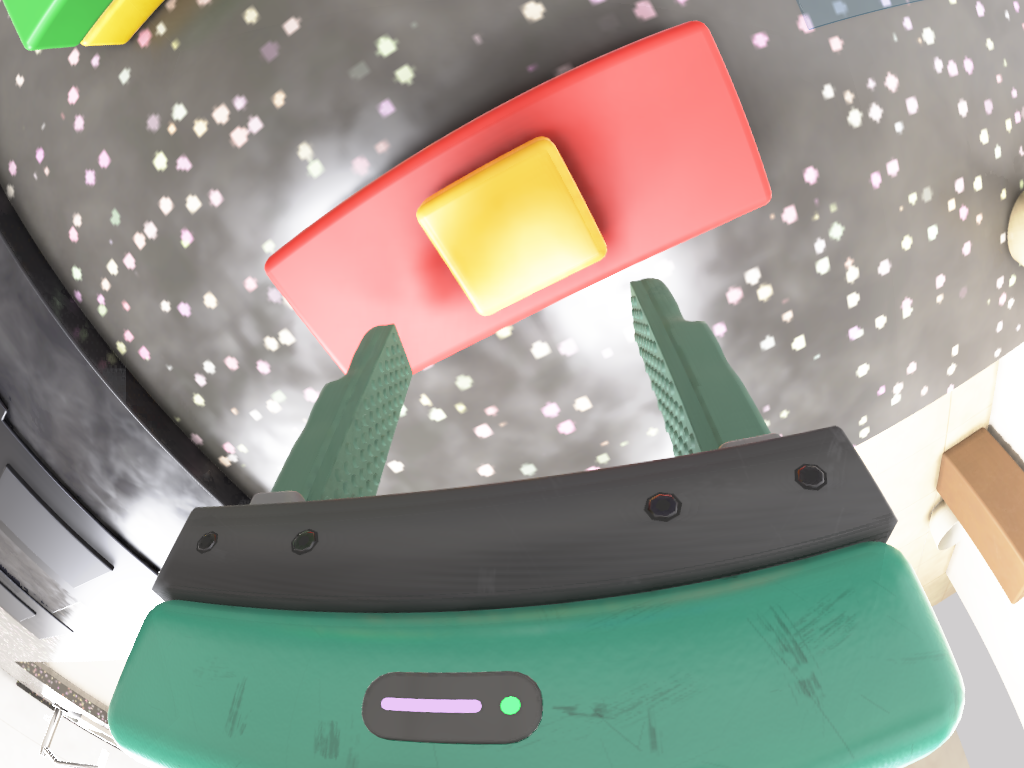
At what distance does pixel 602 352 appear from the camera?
0.25 meters

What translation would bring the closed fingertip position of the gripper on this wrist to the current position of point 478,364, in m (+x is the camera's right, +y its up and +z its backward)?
(-0.018, -0.007, -0.100)

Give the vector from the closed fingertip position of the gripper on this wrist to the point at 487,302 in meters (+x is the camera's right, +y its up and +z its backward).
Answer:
(-0.009, 0.010, -0.012)

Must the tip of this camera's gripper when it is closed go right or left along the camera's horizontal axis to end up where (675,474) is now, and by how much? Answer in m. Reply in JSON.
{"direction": "right", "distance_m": 0.021}

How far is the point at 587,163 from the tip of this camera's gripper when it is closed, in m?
0.06

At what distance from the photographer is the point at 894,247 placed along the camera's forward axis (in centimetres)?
21.0

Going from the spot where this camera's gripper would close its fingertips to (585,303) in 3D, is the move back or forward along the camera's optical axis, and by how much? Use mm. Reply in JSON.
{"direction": "forward", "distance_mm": 81}

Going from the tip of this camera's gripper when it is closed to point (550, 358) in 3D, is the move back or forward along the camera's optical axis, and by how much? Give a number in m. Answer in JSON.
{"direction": "forward", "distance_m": 0.098}

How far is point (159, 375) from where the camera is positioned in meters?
0.25

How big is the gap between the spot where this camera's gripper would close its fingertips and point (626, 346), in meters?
0.11

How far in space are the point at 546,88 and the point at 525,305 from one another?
0.08 m

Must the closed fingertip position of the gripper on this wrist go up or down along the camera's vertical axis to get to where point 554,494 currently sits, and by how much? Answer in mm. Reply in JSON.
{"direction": "down", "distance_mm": 32}

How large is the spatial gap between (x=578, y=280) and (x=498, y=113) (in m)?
0.07

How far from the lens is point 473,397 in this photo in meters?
0.26

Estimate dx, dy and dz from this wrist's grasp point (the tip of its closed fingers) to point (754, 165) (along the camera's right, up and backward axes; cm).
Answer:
(8.7, 6.2, 0.0)

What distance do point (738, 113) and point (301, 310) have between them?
0.595ft

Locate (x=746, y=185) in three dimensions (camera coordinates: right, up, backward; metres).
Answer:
(0.086, 0.073, -0.156)

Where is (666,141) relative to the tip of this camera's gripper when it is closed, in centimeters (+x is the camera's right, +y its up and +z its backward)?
(5.2, 6.6, 0.3)

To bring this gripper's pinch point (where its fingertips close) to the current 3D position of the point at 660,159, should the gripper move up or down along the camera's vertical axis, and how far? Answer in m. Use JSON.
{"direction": "up", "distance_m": 0.060}

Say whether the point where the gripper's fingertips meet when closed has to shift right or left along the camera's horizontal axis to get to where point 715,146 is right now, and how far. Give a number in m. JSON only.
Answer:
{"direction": "right", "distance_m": 0.071}
